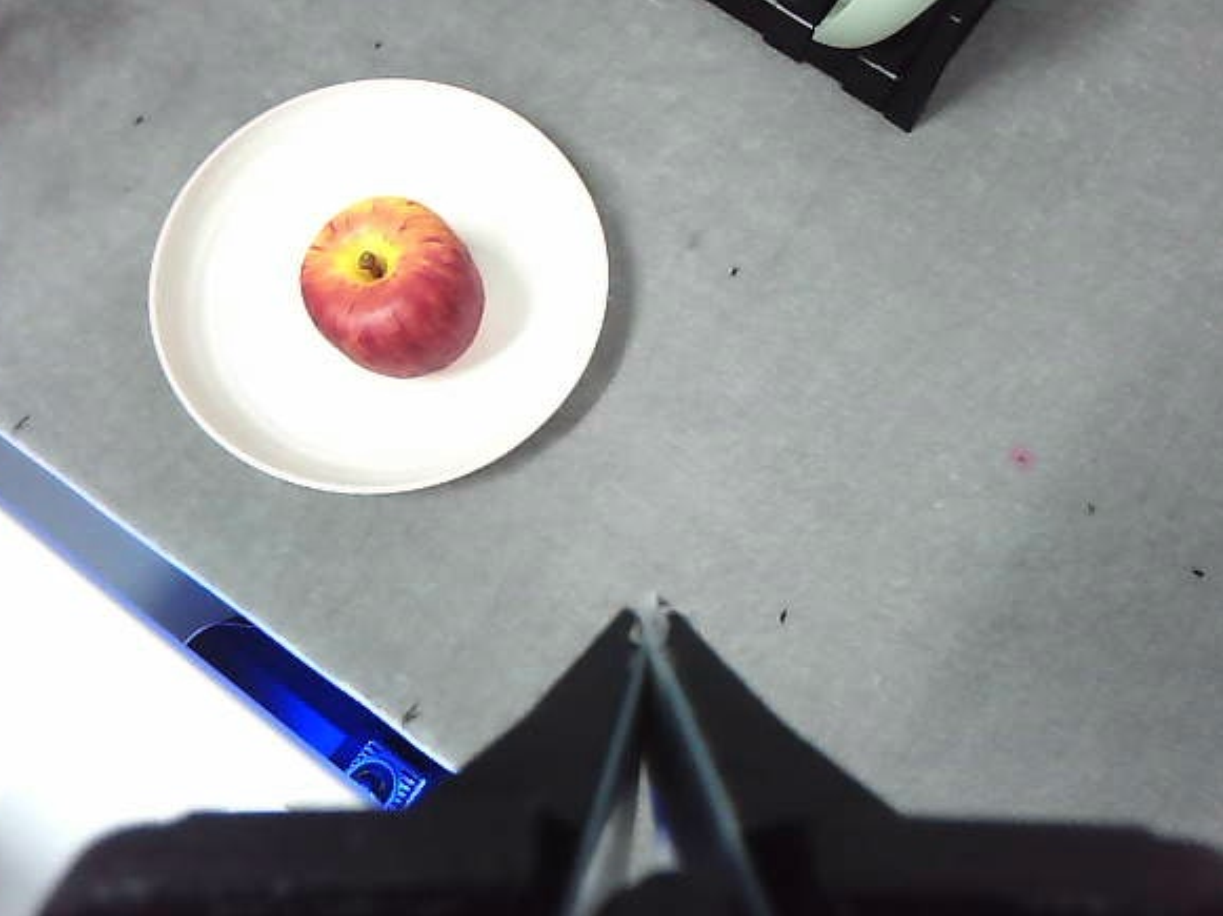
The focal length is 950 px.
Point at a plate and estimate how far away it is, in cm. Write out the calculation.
Location: (243, 396)
Endpoints: (148, 286), (609, 286)
Apparent span = 609 - 148 = 461 px
Actual span ≈ 20.2 cm
Distance from the camera = focal length · actual span / apparent span = 950 · 20.2 / 461 = 41.6 cm
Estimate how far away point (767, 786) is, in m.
0.084
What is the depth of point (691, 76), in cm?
48.4
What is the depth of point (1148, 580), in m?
0.419
